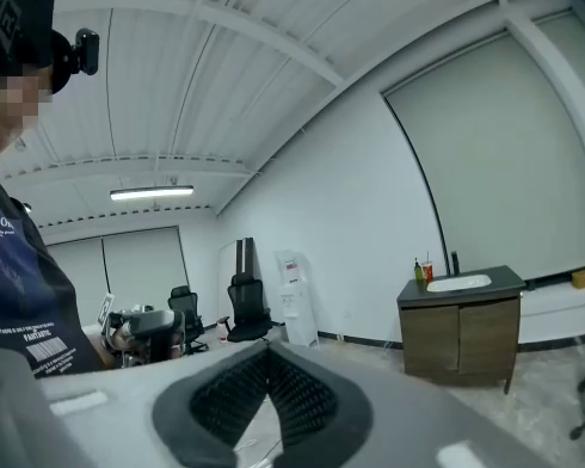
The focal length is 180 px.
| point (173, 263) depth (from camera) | 3300 millimetres |
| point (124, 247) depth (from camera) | 2685 millimetres |
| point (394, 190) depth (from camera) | 1514 millimetres |
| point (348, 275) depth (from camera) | 1901 millimetres |
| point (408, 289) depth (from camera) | 1174 millimetres |
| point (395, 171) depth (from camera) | 1488 millimetres |
